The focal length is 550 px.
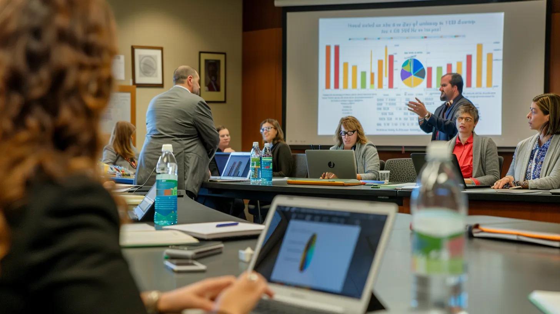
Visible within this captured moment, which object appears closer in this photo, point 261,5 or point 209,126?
point 209,126

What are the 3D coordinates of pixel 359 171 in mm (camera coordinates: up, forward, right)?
(-129, 4781, 695)

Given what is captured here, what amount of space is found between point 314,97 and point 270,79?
70cm

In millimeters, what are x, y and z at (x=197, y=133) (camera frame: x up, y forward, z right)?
(181, 4270, -642)

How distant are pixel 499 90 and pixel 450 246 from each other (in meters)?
5.62

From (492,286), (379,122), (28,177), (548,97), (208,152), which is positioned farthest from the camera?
(379,122)

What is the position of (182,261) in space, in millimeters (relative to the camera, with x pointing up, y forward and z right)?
(-252, 1317, -235)

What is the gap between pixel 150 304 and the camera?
2.90 ft

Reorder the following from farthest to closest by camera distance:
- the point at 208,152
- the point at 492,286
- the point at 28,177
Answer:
1. the point at 208,152
2. the point at 492,286
3. the point at 28,177

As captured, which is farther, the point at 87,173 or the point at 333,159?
the point at 333,159

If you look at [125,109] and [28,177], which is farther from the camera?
[125,109]

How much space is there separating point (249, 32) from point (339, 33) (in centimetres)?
128

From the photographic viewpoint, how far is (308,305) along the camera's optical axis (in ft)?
2.91

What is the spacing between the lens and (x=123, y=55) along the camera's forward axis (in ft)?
21.7

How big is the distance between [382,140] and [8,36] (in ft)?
19.1

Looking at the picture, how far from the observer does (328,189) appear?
137 inches

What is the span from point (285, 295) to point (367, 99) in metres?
5.56

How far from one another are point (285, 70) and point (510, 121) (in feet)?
8.54

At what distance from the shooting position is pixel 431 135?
6.11 metres

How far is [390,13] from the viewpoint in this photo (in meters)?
6.21

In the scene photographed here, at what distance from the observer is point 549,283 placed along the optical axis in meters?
1.19

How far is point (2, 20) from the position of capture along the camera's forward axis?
70 cm

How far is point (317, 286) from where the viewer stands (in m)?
0.90
